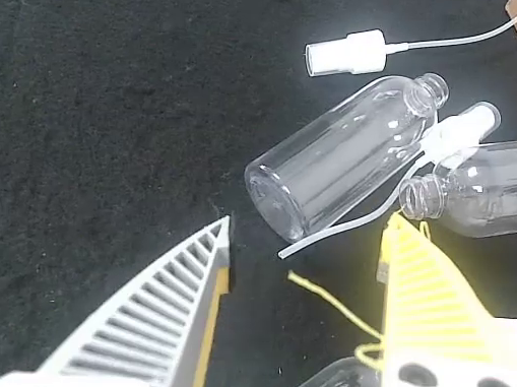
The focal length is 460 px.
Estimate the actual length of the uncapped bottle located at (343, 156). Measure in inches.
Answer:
4.4 in
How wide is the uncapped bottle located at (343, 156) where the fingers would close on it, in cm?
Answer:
4.1 cm
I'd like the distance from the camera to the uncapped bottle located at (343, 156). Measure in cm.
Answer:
19.4 cm
